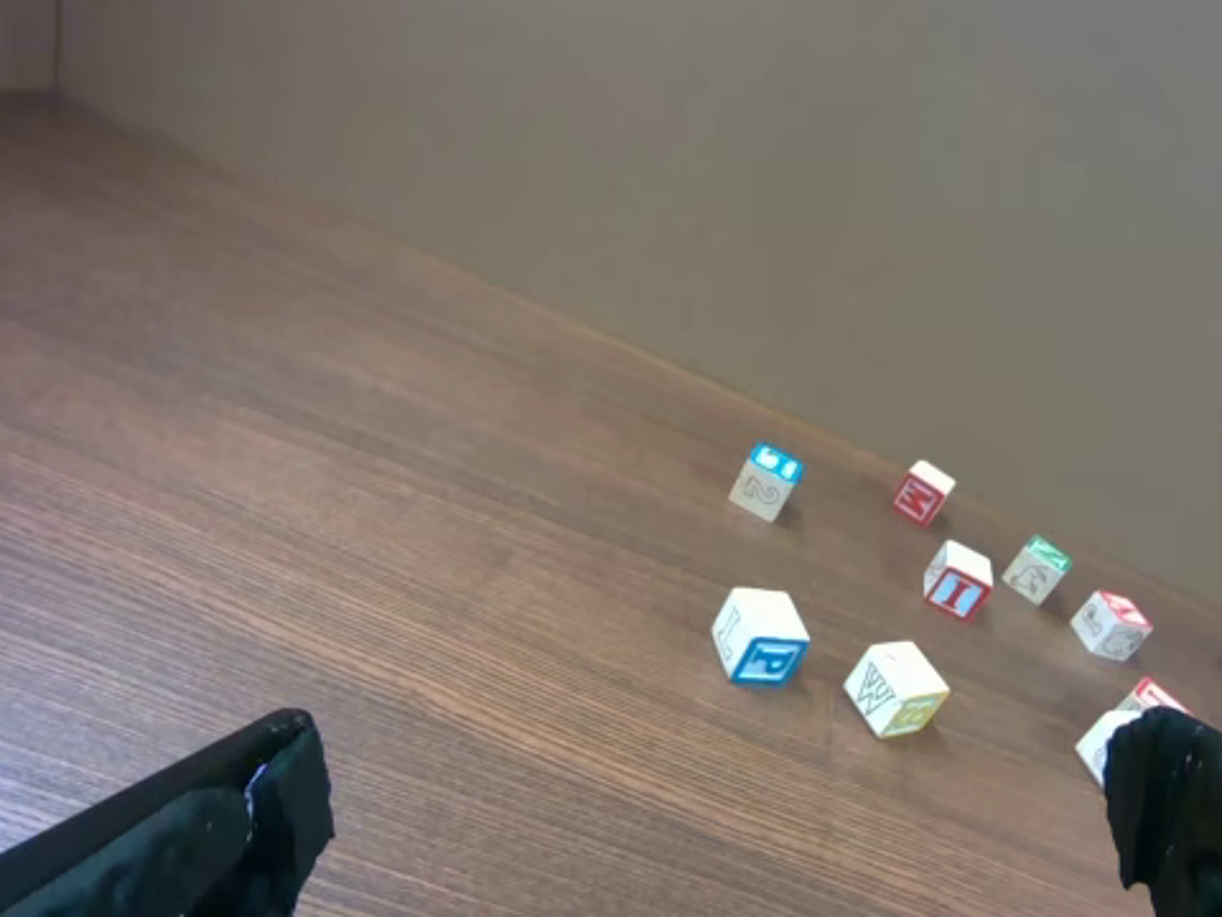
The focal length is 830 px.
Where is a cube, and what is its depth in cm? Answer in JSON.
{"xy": [897, 689], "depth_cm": 36.6}
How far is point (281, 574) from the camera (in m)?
0.315
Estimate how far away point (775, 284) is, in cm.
59.1
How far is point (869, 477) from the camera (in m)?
0.602
